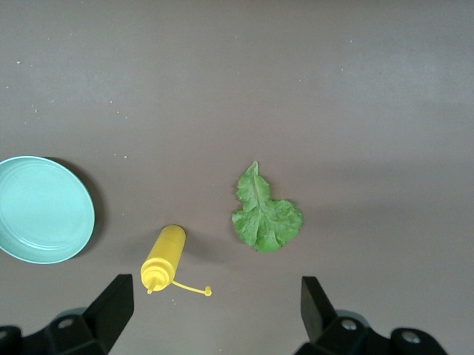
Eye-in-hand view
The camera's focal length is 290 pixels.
the green lettuce leaf seen at (x=267, y=223) lateral displacement from the jaws:
Right 0.067 m.
the yellow squeeze bottle seen at (x=160, y=265) lateral displacement from the jaws:
Left 0.092 m.
the yellow squeeze bottle seen at (x=160, y=265) offset from the fingertips along pointing direction:
0.212 m.
tool tip to the green lettuce leaf seen at (x=267, y=223) along axis:
0.357 m.
